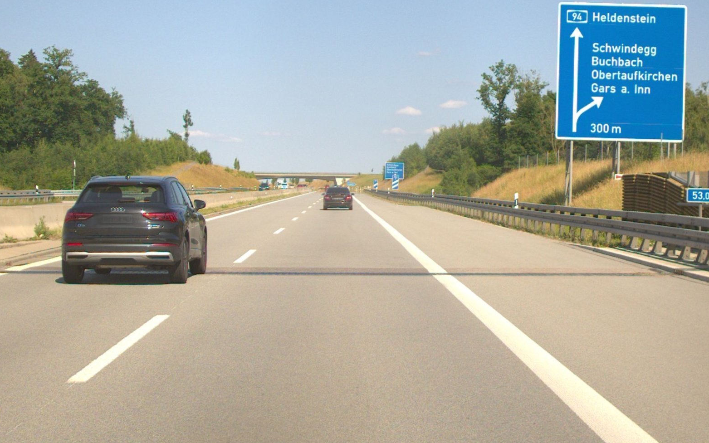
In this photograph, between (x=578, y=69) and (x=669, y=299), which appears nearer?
(x=669, y=299)

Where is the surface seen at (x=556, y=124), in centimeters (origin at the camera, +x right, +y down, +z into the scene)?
(837, -398, 6423)

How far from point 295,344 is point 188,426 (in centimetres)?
488

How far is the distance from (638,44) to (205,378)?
54214 mm

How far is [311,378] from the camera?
11992 mm

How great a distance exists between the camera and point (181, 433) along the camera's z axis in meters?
9.45

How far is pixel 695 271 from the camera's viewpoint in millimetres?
26076

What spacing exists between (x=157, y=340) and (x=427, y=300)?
601 cm

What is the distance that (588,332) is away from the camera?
52.5 feet

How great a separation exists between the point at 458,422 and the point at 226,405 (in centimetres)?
168

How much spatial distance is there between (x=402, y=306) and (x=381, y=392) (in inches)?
309

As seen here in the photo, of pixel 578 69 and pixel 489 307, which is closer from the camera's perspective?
pixel 489 307

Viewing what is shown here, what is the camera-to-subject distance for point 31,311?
17.9 meters

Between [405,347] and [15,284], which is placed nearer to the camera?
[405,347]

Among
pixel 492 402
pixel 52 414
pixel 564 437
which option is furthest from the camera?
pixel 492 402

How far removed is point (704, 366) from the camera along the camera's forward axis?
13.1 metres

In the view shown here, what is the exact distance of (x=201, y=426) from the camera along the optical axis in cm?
972

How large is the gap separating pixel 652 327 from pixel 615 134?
159ft

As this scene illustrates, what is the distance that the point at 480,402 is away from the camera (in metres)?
10.8

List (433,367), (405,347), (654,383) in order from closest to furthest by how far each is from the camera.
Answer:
(654,383) → (433,367) → (405,347)

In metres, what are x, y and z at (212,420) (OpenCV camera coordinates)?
(-0.90, 1.26, 9.91)

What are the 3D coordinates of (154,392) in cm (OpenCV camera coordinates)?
(-144, 122, 1115)

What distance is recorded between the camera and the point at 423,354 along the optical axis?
13905 mm
